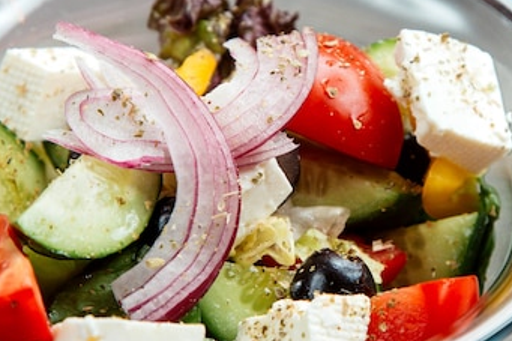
For this image, is the red onion slice @ (194, 179) less than 60 cm away from the camera?
A. No
B. Yes
-> B
Give the depth of the tomato wedge @ (421, 329) relative to the camera.
A. 90.5 cm
B. 42.6 cm
-> B
How far back from the lens is the black olive @ (332, 275)?
A. 65.9 cm
B. 28.1 cm
C. 43.0 cm
D. 18.3 cm
-> C
In this picture, how far from the camera is pixel (488, 105)?
A. 46.4 cm
B. 23.1 cm
C. 11.5 cm
-> A
Say the depth of the cucumber slice @ (90, 209).
A. 84.0 cm
B. 43.8 cm
-> B
